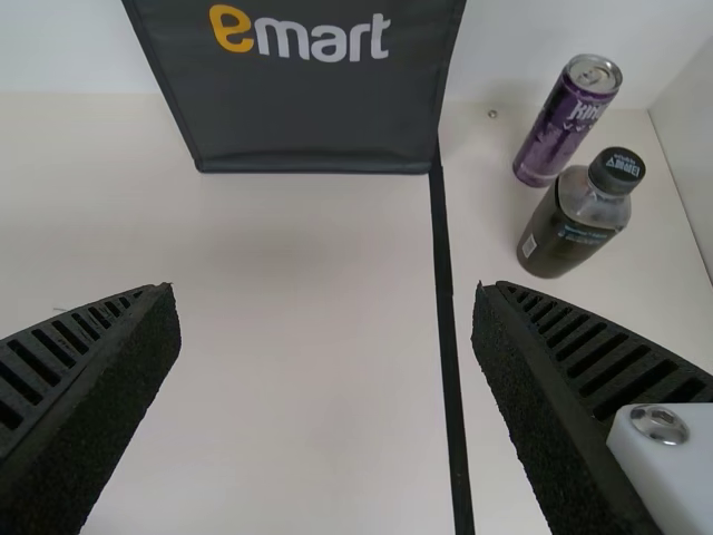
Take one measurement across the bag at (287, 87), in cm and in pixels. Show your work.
Physical size ≈ 28.0 cm
Edges: (160, 87), (443, 87)
Size in the image = 443 - 160 = 283 px
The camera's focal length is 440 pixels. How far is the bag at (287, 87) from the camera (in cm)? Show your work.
Depth = focal length · physical size / size in the image = 440 · 28.0 / 283 = 43.5 cm
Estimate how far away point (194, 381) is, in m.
0.433
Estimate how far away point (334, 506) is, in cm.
38.8
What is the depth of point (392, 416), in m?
0.424
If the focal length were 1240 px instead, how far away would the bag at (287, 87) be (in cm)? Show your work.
Depth = focal length · physical size / size in the image = 1240 · 28.0 / 283 = 122.7 cm
